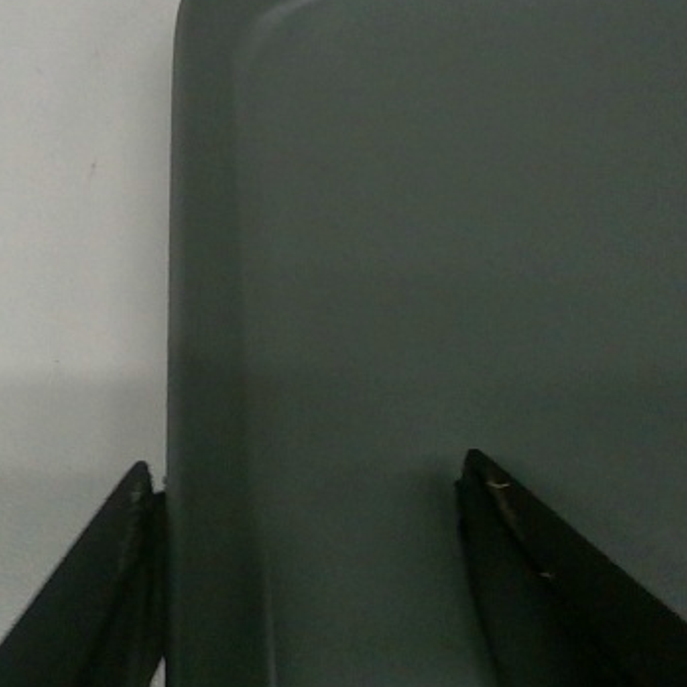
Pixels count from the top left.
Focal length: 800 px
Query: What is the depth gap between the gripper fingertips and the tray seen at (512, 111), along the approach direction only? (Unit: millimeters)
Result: Looks like 58 mm.
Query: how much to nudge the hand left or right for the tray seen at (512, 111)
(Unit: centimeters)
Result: Estimate: 4 cm right.
